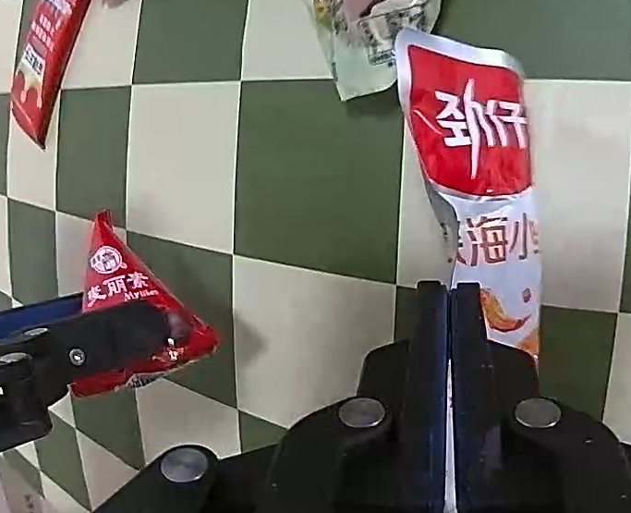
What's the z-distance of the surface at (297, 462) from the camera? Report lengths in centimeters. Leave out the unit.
7.4

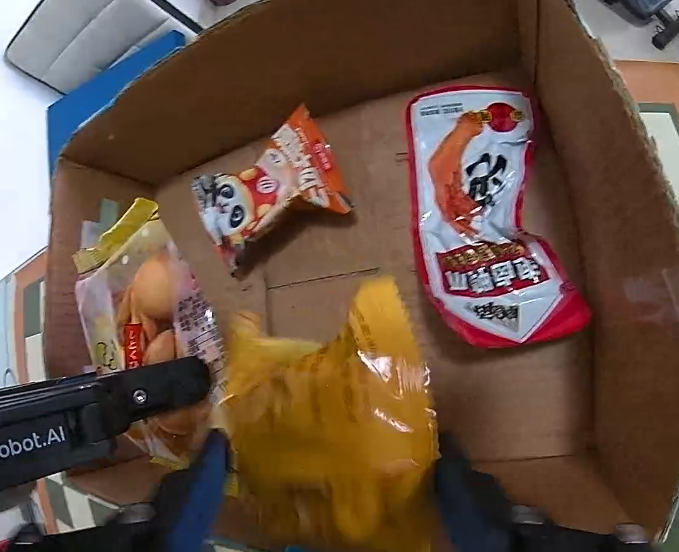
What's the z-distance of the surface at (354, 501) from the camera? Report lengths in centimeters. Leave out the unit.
9.5

